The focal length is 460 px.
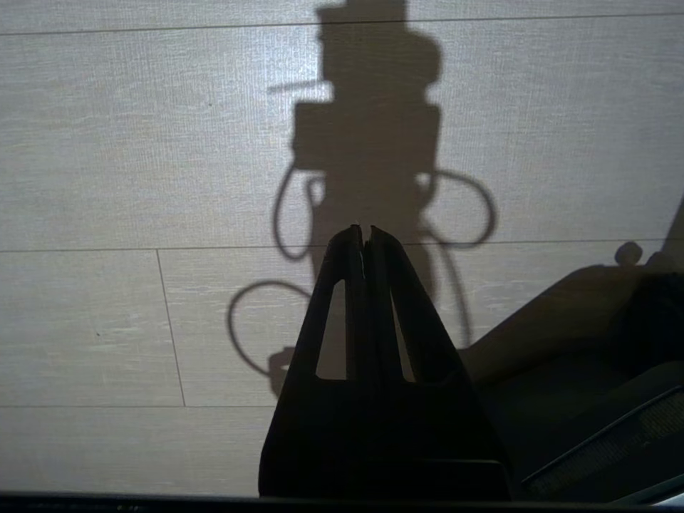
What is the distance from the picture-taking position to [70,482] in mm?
576

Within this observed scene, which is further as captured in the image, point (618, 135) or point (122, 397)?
point (122, 397)

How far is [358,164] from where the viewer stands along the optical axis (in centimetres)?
42.9

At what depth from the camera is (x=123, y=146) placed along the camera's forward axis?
41.7cm

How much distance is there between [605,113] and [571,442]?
284mm

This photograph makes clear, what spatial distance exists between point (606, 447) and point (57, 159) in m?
0.50

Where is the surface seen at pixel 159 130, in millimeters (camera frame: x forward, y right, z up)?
(413, -166, 115)

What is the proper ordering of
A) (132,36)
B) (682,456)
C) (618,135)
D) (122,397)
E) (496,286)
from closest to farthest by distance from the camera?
(682,456) < (132,36) < (618,135) < (496,286) < (122,397)

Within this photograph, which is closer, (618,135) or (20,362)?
(618,135)

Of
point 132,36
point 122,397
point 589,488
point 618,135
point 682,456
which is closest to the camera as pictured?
point 682,456

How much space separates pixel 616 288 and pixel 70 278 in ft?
1.86

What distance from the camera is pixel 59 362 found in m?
0.51

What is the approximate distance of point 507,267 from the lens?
1.549 feet

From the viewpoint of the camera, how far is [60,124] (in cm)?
40.9

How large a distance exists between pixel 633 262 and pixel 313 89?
14.16 inches

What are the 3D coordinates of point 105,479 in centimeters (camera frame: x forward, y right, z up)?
(57.4, -30.6, -28.9)

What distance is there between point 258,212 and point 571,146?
0.970 ft

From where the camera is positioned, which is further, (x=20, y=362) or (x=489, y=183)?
(x=20, y=362)

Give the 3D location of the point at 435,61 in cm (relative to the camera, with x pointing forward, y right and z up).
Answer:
(39.8, 8.0, 16.6)

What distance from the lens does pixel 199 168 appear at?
0.43 meters

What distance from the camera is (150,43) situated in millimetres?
387

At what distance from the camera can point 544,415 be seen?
1.381 ft

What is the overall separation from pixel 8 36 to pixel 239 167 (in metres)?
0.22
